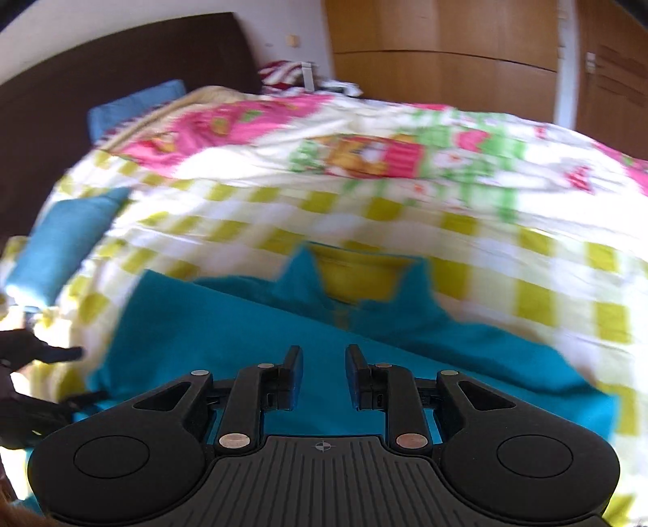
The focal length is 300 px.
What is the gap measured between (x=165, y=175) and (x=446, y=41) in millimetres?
1908

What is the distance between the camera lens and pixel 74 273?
439 millimetres

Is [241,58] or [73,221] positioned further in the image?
[241,58]

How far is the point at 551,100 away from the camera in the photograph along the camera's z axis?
1281mm

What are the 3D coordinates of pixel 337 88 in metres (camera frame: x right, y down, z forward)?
(0.073, -1.073, 1.462)

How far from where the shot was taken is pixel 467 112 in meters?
0.736

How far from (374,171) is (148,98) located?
84.6 cm

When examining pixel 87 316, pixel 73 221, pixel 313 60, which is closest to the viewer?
pixel 87 316

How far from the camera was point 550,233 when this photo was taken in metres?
0.334

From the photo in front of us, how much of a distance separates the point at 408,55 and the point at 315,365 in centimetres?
217.3

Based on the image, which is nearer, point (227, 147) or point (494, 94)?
point (227, 147)

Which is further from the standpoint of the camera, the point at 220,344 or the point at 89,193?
the point at 89,193

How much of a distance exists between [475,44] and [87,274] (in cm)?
221.3

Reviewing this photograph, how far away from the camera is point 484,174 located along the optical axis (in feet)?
1.433

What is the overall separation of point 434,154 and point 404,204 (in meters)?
0.152

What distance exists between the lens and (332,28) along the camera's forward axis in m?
1.683

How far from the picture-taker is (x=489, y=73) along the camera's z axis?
1.401 metres

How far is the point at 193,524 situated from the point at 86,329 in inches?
17.24

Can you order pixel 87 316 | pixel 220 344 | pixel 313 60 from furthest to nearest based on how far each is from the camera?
pixel 313 60 → pixel 87 316 → pixel 220 344

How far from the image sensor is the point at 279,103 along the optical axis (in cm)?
104.3

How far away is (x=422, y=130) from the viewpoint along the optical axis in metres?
0.631

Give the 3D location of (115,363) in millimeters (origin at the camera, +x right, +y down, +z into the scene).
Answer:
(-224, 90, 258)

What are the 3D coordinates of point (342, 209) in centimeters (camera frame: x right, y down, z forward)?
(2.7, -10.5, 44.9)
